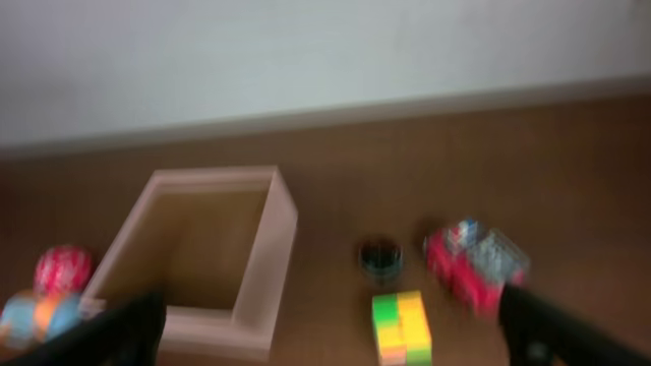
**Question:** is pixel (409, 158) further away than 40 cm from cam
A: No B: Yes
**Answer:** B

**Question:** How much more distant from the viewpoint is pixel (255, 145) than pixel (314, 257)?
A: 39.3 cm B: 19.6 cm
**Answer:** B

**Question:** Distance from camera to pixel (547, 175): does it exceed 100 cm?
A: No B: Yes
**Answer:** A

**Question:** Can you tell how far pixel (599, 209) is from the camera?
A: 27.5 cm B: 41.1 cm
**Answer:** B

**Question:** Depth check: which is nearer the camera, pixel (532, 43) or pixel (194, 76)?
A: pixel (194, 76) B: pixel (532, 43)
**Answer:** B

